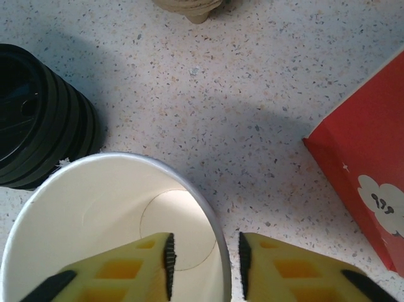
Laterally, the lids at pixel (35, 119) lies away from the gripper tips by 10.1 centimetres to the left.
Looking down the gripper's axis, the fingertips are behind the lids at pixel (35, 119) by 7.1 centimetres.
